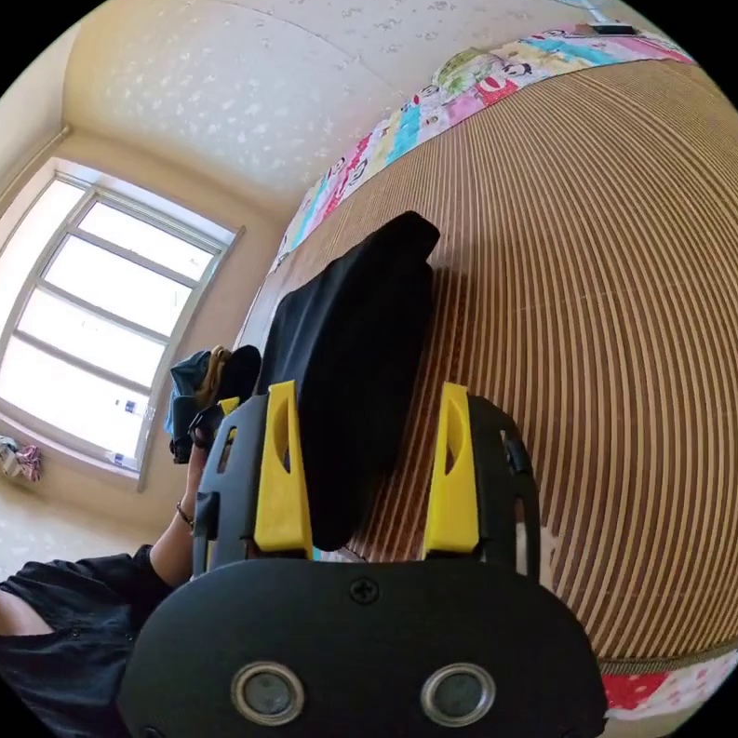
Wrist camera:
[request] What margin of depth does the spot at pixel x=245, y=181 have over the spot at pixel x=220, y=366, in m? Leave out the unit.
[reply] 0.83
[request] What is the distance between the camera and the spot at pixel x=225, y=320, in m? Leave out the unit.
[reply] 1.65
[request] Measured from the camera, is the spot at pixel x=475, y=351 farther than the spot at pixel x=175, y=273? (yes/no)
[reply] No.
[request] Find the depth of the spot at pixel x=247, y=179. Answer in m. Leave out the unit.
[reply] 1.51
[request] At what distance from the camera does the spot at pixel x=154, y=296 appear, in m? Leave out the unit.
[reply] 1.49
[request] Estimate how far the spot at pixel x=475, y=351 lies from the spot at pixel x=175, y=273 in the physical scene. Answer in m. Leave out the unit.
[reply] 2.19
